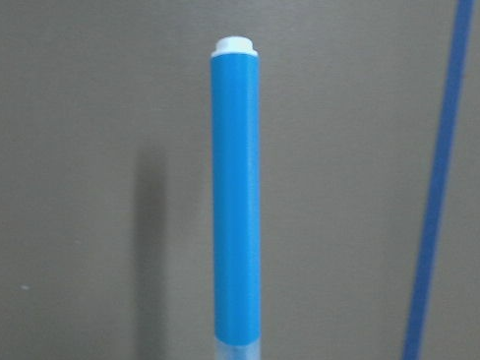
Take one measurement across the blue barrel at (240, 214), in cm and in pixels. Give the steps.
Real size: about 1.4 cm
Opposite edges: (214, 215), (259, 214)
Size in pixels = sqrt((259 - 214)^2 + (215 - 214)^2) = 45 px
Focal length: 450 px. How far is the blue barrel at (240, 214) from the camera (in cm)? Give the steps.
Distance = focal length * real size / size in pixels = 450 * 1.4 / 45 = 14.0 cm
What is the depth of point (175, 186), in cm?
23.3
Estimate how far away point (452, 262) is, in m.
0.243
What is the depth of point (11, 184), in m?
0.226
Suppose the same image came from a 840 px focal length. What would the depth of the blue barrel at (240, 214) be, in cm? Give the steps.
Distance = focal length * real size / size in pixels = 840 * 1.4 / 45 = 26.1 cm
